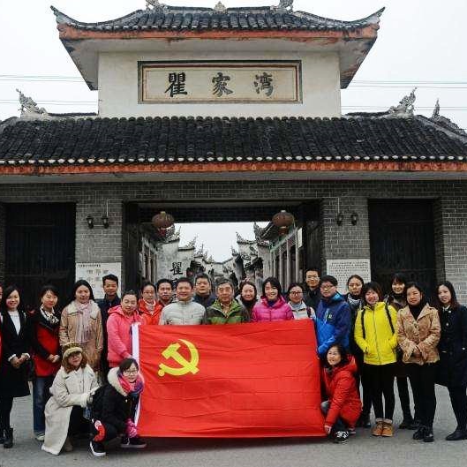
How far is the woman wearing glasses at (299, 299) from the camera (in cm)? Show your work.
Endpoints: (292, 283), (305, 318)
True span ≈ 40.3 cm
Apparent span = √((305 - 292)² + (318 - 283)²) = 37 px
Focal length ≈ 570 px
Distance = focal length · true span / apparent span = 570 · 40.3 / 37 = 620.8 cm
